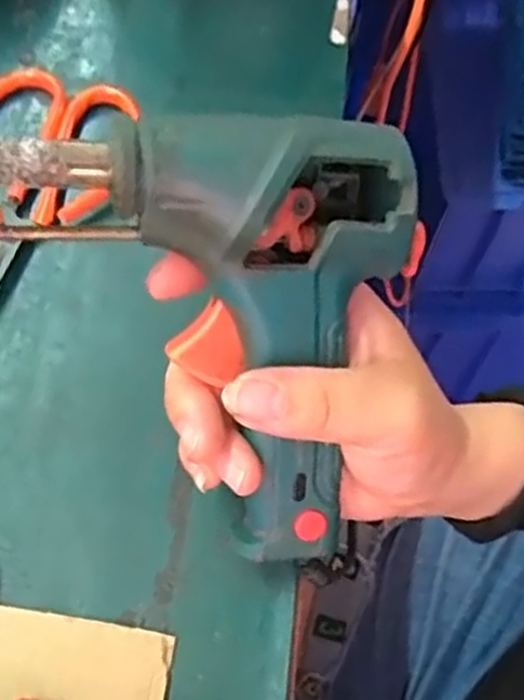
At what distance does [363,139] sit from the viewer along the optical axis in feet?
0.77

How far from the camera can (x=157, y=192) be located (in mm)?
225

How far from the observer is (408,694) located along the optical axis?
39.8 cm

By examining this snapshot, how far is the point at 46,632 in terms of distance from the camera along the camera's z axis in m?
0.28

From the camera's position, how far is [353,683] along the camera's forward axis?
423 mm

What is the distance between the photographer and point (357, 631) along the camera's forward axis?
0.42 metres

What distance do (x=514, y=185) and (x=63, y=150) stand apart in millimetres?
614

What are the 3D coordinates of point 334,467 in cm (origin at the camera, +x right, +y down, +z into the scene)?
(2.5, 4.2, 26.7)

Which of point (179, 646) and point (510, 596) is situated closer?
point (179, 646)

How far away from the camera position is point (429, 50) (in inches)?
32.60

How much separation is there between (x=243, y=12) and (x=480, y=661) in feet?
1.16

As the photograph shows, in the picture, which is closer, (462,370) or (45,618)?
(45,618)

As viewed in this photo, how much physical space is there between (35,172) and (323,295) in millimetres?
89

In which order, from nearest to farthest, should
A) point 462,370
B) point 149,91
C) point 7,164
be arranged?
point 7,164 → point 149,91 → point 462,370

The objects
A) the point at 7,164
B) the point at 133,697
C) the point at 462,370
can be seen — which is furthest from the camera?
the point at 462,370

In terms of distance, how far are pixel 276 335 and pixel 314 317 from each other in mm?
13

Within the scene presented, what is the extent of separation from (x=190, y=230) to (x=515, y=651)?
0.28 meters

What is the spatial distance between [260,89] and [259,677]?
27.8cm

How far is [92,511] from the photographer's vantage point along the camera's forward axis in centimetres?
29.9

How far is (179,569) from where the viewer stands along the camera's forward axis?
0.29 m

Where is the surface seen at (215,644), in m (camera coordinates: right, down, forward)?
(-0.018, 0.112, 0.277)

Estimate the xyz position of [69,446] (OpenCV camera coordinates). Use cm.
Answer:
(-7.8, 4.0, 30.9)
